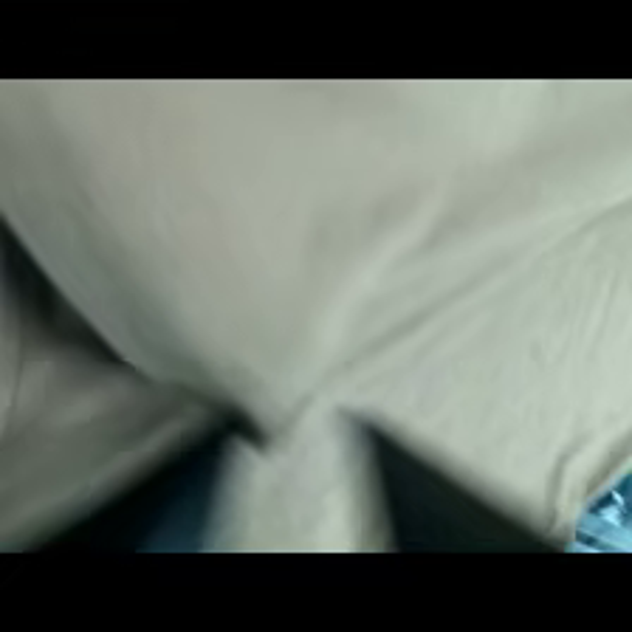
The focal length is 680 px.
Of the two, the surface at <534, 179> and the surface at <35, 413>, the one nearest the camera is the surface at <35, 413>.
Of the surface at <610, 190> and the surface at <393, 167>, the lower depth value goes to the surface at <393, 167>.
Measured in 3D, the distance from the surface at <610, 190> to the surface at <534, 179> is 5.8 centimetres.
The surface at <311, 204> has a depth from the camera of 22.5 centimetres.
